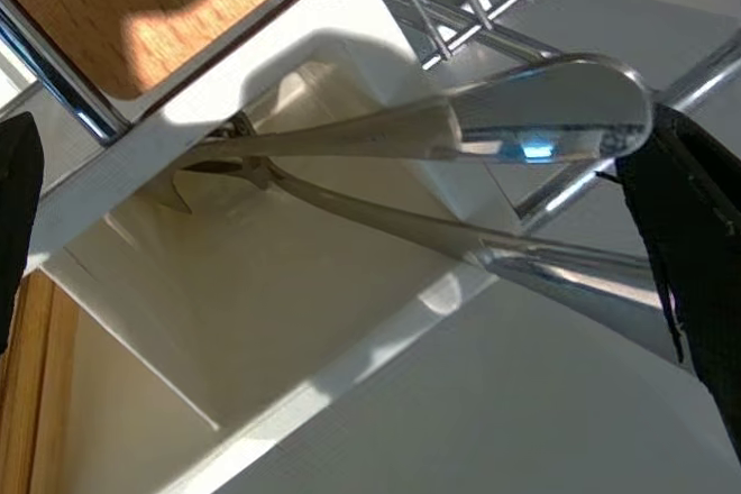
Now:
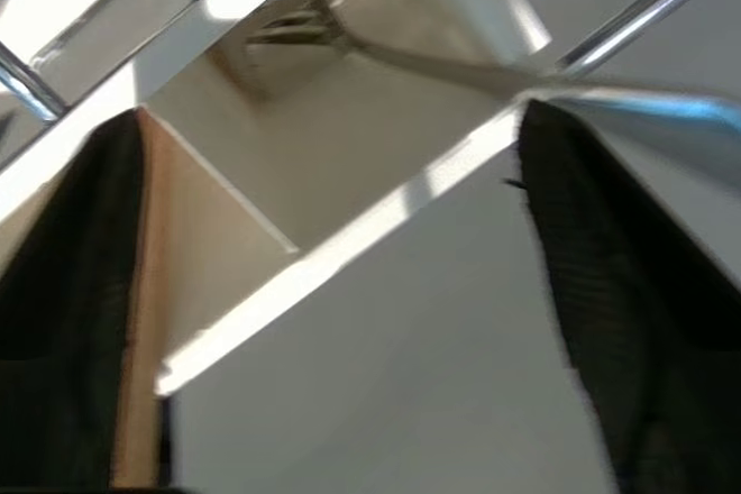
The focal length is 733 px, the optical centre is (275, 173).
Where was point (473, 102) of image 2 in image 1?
[420, 256]
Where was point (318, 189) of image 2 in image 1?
[245, 349]
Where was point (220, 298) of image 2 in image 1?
[129, 486]
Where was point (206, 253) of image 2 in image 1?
[112, 424]
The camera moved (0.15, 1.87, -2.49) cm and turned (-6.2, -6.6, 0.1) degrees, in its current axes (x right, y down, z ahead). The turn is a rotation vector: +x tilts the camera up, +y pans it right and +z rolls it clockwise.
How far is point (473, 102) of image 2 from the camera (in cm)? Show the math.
Same point in image 1: (420, 256)
Lens distortion: small
Corrected for the turn = (420, 256) rotated by (6.2, 6.6, -0.1) degrees = (509, 177)
Shift in y = 177 - 102 = 75 px
Pixels from centre = 177 - 173 = 4 px
Depth = (focal length × move down - pixels from centre × move ahead) / shift = (733 × 1.87 - 4 × (-2.49)) / 75 = (1370.71 - (-9.96)) / 75 = 1380.67 / 75 = 18.4 cm
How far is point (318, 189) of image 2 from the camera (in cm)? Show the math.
Same point in image 1: (245, 349)
Lens distortion: small
Corrected for the turn = (245, 349) rotated by (6.2, 6.6, -0.1) degrees = (330, 267)
Shift in y = 267 - 189 = 78 px
Pixels from centre = 267 - 173 = 94 px
Depth = (focal length × move down - pixels from centre × move ahead) / shift = (733 × 1.87 - 94 × (-2.49)) / 78 = (1370.71 - (-234.06)) / 78 = 1604.77 / 78 = 20.6 cm
